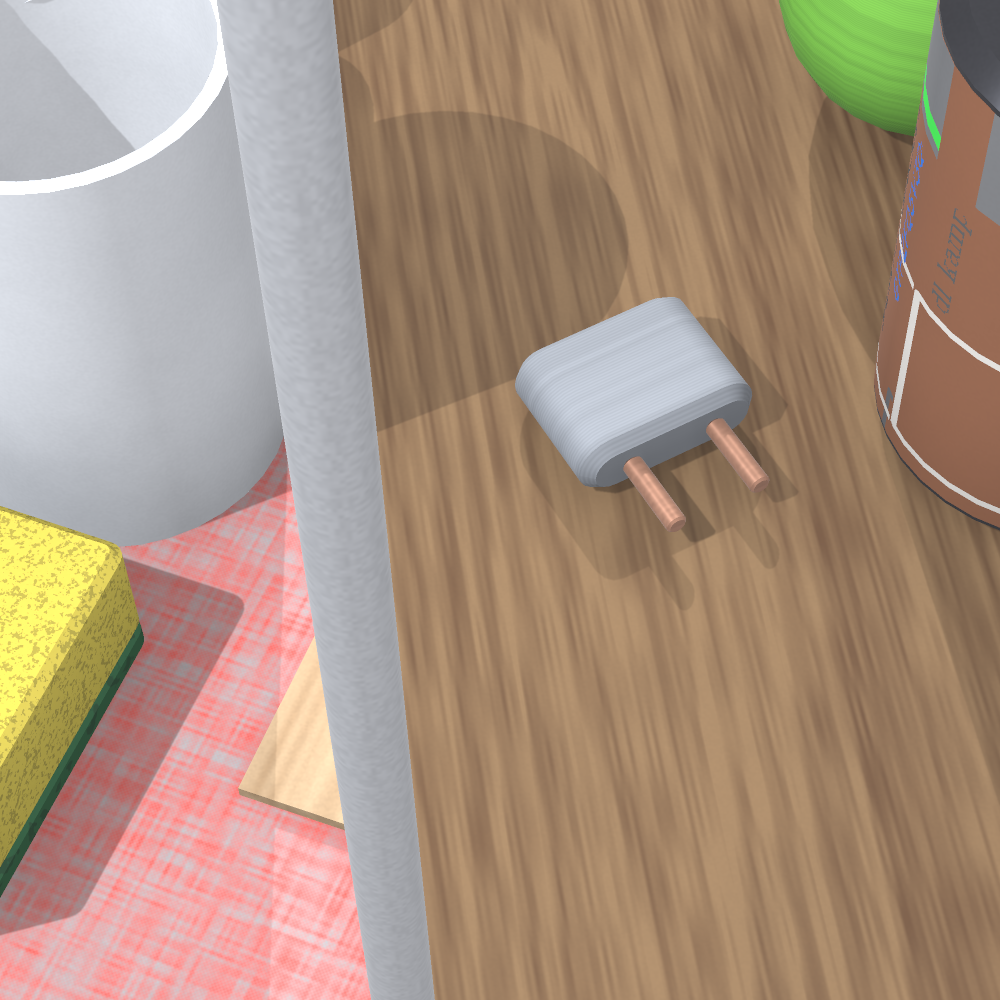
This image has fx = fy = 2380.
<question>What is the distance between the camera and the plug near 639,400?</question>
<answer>47 cm</answer>
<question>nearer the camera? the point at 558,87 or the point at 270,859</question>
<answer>the point at 270,859</answer>
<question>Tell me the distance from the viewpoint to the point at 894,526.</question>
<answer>47 cm</answer>
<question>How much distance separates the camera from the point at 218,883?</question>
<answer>43 cm</answer>
